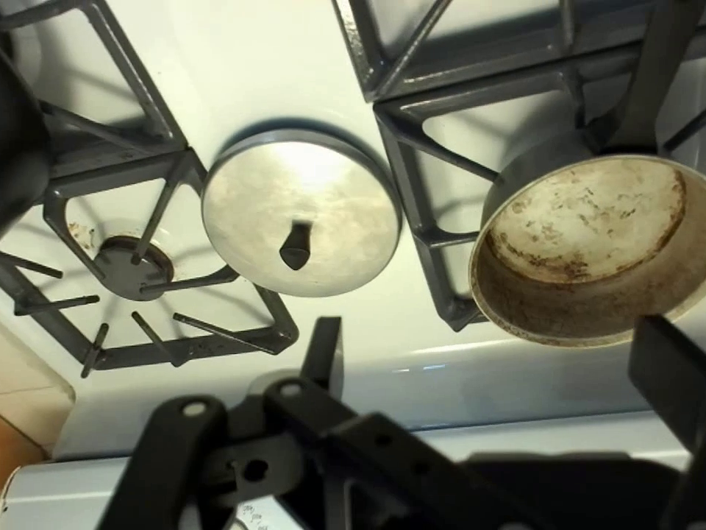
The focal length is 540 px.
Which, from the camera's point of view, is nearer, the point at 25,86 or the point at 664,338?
the point at 664,338

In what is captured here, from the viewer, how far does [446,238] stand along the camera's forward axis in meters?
0.43

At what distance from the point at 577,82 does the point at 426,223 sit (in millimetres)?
155

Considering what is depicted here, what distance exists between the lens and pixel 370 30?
0.34 m

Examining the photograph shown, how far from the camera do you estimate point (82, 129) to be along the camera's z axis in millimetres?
391

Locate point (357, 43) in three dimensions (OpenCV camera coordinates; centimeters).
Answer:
(0.3, -14.0, 34.3)

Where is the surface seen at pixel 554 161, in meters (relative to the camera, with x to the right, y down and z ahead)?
(0.123, -0.063, 0.320)

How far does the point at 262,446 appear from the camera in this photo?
11.4 cm

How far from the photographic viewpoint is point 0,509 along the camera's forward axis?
58.3 cm

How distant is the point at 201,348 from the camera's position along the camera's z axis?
0.58m

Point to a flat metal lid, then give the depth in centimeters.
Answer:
(302,213), 41.3 centimeters

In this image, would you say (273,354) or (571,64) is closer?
(571,64)

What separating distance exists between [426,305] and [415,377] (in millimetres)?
86

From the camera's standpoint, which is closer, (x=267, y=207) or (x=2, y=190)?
(x=2, y=190)

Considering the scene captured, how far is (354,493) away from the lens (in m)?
0.09

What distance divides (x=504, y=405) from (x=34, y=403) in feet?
1.85

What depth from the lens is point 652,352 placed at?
0.14m

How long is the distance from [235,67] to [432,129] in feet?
0.47
